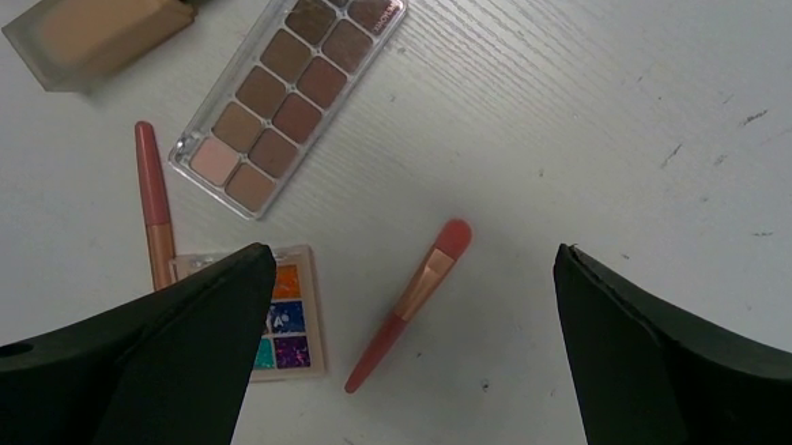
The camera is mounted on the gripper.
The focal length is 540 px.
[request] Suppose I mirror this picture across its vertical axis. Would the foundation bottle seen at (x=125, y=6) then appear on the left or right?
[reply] Right.
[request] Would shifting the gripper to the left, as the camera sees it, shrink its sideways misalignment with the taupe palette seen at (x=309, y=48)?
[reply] Yes.
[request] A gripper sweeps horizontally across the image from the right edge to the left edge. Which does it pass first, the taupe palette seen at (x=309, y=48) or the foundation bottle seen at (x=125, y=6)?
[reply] The taupe palette.
